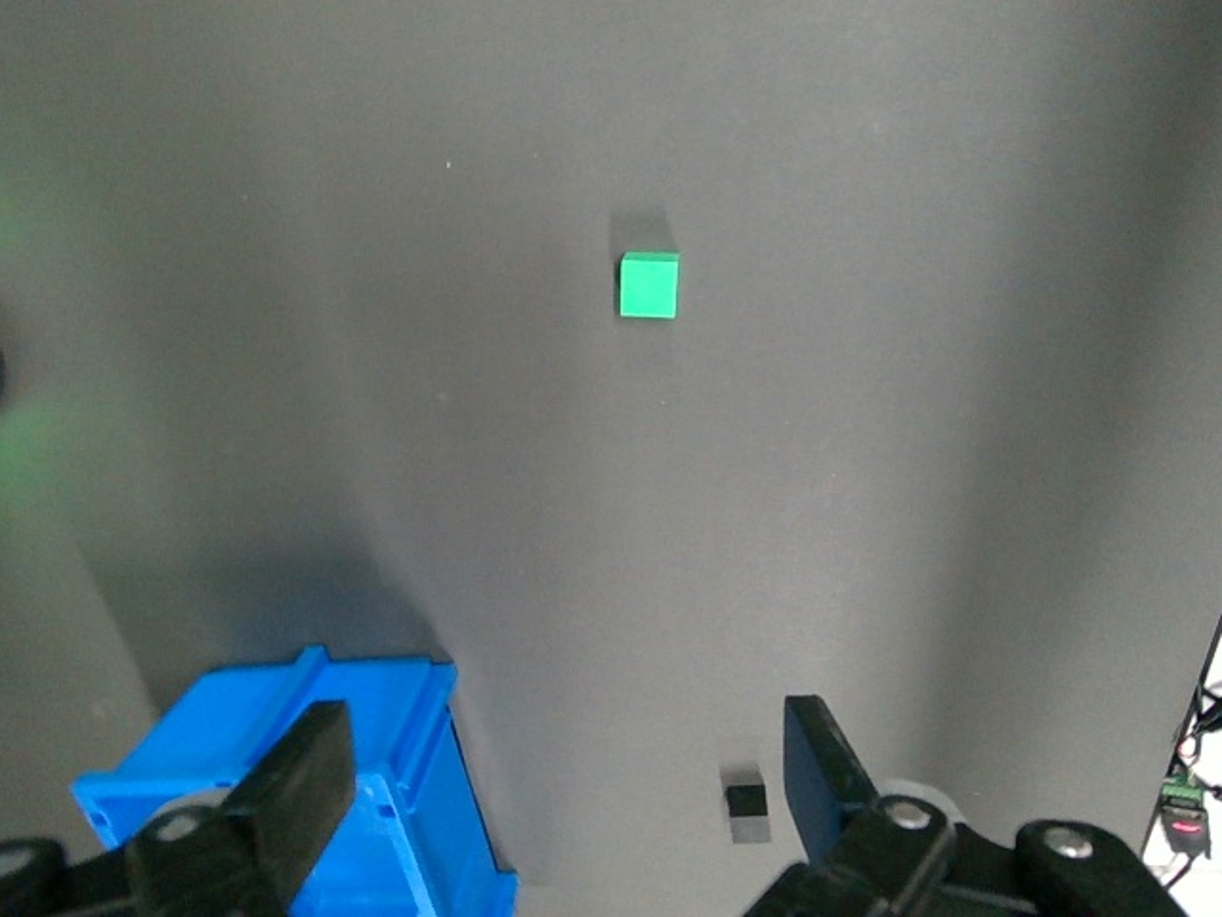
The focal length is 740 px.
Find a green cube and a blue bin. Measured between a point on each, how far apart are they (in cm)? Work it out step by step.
Green cube: at (646, 272), depth ≈ 46.0 cm
Blue bin: at (409, 851), depth ≈ 53.8 cm
Gap in the image plane ≈ 43.7 cm
Depth gap = 53.8 - 46.0 = 7.8 cm
Total distance = √(gap in the image plane² + depth gap²) = √(43.7² + 7.8²) = 44.4 cm
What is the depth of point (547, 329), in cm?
51.5
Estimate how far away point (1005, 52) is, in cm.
41.7
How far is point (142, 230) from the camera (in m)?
0.513
